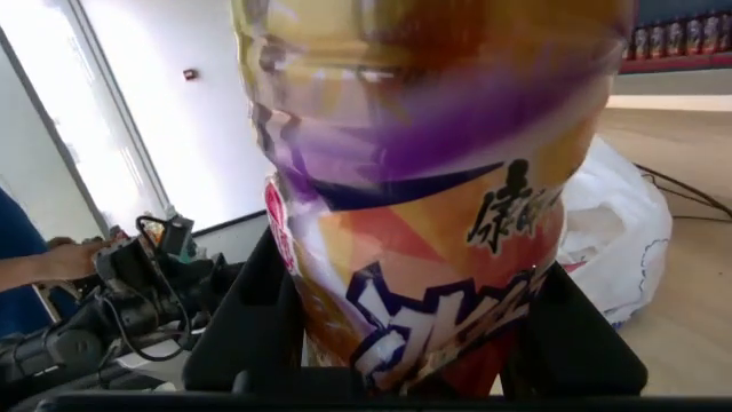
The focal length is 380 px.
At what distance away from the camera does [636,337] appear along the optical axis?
335 mm

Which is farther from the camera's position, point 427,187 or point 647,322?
point 647,322

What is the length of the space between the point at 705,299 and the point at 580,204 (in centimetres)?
18.8

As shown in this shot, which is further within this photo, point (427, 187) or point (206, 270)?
point (206, 270)

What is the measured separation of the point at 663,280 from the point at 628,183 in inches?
4.29

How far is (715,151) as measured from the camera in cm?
50.2

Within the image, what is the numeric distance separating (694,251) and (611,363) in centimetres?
48.8

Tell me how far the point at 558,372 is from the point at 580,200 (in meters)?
0.52

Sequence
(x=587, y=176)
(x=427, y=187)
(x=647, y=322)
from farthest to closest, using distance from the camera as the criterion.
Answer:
(x=587, y=176) → (x=647, y=322) → (x=427, y=187)

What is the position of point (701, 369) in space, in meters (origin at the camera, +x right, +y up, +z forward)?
(0.264, -0.128, 0.292)

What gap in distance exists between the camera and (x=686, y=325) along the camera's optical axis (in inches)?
13.08

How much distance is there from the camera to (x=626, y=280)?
35.0 cm

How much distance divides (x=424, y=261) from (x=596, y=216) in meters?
0.53

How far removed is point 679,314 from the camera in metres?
0.35

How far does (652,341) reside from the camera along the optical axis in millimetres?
326

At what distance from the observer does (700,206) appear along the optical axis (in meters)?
0.51

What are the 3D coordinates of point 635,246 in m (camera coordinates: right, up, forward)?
(0.262, -0.039, 0.361)

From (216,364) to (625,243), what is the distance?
41.0cm

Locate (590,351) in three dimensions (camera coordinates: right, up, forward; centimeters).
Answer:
(4.2, -2.7, 6.9)

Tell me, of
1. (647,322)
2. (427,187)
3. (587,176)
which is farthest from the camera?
(587,176)

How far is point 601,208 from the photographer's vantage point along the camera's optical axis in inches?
19.40

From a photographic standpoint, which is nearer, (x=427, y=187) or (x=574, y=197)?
(x=427, y=187)

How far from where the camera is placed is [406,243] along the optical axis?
2.43 inches
